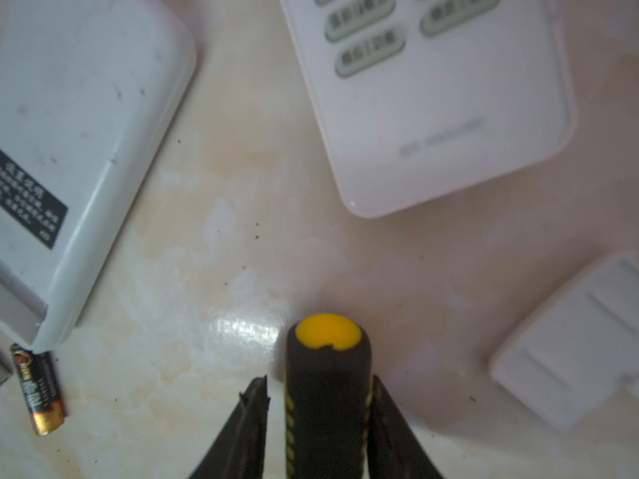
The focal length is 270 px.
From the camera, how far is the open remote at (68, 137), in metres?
Estimated at 0.081 m.
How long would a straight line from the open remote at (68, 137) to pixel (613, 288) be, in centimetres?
Around 16.6 cm.
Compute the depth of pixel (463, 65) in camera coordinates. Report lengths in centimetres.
Depth: 6.1 cm.
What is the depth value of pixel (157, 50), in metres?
Around 0.074 m.
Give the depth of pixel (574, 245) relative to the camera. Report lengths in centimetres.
Estimated at 7.9 cm.
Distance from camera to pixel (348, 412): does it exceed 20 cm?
nope
